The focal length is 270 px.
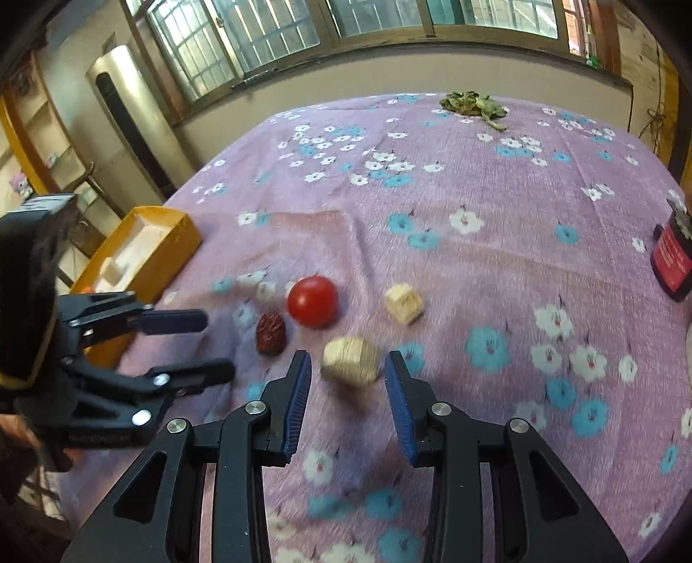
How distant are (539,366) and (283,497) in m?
0.151

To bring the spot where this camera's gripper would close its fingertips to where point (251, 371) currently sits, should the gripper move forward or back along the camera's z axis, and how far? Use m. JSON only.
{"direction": "forward", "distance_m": 0.026}

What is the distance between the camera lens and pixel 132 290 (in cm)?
20.7

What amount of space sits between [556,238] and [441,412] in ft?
0.549

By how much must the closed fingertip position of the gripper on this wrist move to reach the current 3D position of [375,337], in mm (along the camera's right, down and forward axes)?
(16, -10, 17)

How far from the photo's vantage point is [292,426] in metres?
0.076

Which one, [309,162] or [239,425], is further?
[309,162]

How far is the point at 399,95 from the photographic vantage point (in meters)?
0.411

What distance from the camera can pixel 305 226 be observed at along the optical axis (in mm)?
224

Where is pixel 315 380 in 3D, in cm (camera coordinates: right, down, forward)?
(-1.6, 5.0, 14.1)

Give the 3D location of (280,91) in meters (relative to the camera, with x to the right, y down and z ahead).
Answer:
(-0.332, -1.027, 1.076)

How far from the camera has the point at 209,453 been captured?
2.45 inches

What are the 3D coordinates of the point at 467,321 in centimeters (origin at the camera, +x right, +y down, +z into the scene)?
(6.9, 1.8, 13.6)

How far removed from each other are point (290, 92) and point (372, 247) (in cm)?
134.3

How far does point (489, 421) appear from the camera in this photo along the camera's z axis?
0.339 ft

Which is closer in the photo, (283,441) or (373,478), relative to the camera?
(283,441)

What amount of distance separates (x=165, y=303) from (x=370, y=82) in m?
1.193

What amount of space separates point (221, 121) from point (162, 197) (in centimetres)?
70.6

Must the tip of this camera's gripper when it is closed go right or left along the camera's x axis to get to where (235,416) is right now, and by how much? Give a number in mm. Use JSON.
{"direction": "left", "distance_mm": 35}

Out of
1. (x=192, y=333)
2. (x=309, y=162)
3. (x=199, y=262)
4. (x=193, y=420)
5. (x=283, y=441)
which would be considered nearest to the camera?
(x=283, y=441)

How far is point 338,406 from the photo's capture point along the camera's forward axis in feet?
0.422

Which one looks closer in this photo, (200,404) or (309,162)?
(200,404)

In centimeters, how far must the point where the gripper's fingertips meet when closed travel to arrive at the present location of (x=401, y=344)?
3.2

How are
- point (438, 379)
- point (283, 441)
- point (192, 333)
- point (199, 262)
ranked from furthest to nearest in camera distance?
1. point (199, 262)
2. point (192, 333)
3. point (438, 379)
4. point (283, 441)

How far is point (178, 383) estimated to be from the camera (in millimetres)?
112

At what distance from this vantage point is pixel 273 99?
1129 mm

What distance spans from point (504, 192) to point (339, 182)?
0.536 ft
